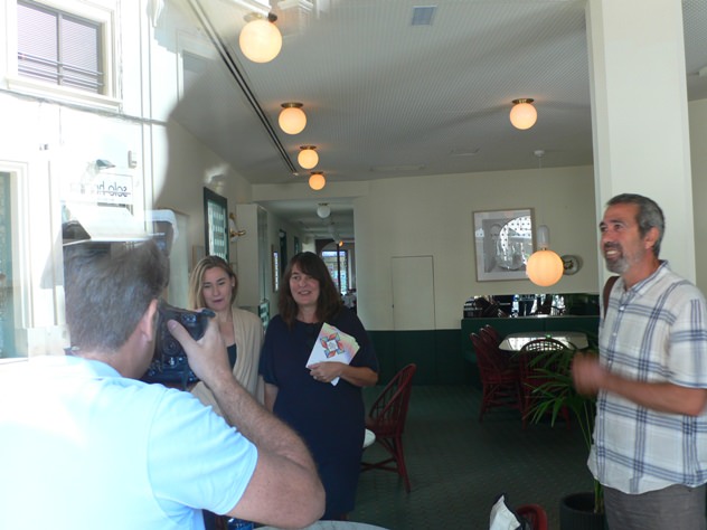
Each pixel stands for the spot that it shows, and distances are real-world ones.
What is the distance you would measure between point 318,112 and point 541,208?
472 cm

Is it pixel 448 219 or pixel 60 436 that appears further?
pixel 448 219

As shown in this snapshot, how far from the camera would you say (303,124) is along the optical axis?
16.3ft

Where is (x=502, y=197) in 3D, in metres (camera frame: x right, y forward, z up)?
(2.17, 9.10, 0.98)

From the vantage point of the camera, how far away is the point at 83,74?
258 cm

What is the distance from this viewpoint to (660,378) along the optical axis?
2055 millimetres

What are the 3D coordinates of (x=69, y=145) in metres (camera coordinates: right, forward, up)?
(-1.14, 2.51, 0.48)

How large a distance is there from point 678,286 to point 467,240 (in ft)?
23.3

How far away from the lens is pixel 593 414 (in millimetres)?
3594

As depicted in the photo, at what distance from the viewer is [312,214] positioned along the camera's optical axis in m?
12.6

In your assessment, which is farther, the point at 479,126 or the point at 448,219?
the point at 448,219

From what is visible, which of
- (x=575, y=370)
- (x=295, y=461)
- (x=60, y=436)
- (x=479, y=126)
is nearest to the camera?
(x=60, y=436)

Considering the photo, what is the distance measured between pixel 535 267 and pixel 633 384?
4.36 m

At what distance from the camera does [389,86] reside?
4797 mm

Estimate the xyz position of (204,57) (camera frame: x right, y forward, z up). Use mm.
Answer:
(-962, 4035, 1337)

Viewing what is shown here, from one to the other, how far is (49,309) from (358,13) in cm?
235

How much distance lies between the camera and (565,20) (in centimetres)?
371

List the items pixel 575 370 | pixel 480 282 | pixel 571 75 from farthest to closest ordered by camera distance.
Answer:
pixel 480 282
pixel 571 75
pixel 575 370

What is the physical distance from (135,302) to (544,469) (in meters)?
4.70

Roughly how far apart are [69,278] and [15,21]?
1567mm

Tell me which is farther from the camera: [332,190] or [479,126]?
[332,190]

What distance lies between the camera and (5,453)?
0.95m

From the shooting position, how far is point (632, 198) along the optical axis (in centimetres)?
224
